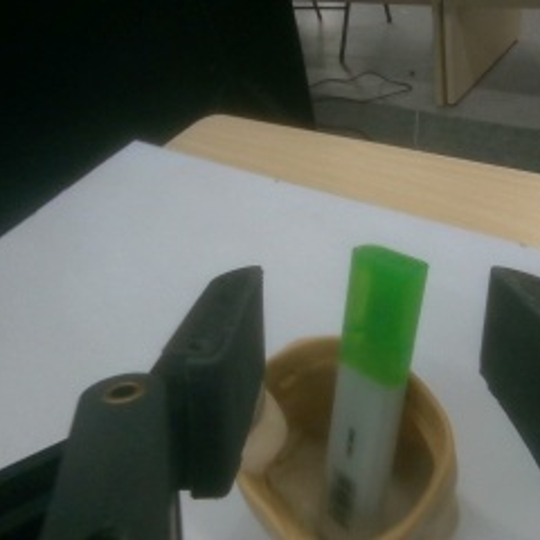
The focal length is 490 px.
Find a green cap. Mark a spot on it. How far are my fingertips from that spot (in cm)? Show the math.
Where the fingertips would meet: at (368, 308), depth ≈ 11.2 cm
Green cap: at (388, 275), depth ≈ 14.5 cm
Forward = object depth − fingertip depth = 14.5 − 11.2 = 3.3 cm
Right of the fingertips ≈ 0.9 cm
Down from the fingertips ≈ -0.7 cm
Distance = √(forward² + right² + down²) = √(3.3² + 0.9² + (-0.7)²) = 3.5 cm
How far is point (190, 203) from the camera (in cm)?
40.0
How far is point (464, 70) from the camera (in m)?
1.696
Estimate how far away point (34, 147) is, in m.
0.866
